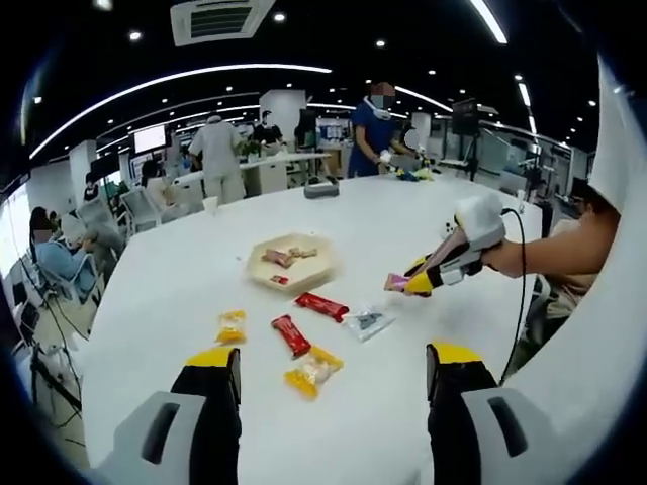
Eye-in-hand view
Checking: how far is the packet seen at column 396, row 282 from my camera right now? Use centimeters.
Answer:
34.5 cm
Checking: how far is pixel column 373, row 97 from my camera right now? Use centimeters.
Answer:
134.4 cm
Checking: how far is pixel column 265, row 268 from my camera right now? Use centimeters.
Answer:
48.6 cm
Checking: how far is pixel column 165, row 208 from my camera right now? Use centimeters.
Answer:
172.4 cm
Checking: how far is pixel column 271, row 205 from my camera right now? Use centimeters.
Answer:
91.8 cm
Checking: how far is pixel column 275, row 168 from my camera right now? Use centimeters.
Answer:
273.8 cm
